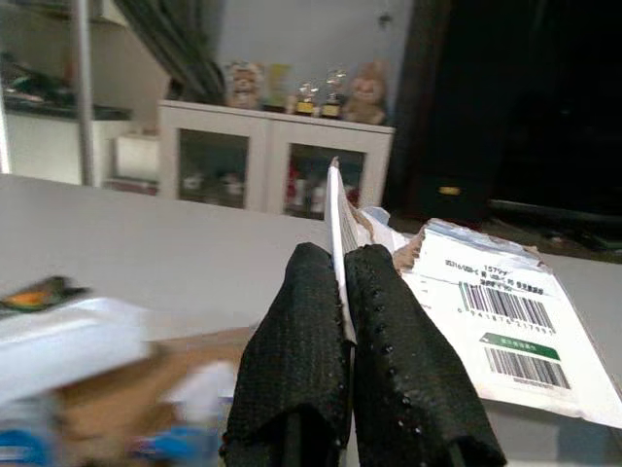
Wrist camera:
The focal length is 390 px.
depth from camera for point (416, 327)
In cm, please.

6.5 cm.

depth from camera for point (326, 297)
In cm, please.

7.2 cm.

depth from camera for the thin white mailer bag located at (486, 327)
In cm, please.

14.0 cm.

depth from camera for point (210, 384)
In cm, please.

24.1 cm.

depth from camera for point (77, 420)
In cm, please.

21.6 cm.

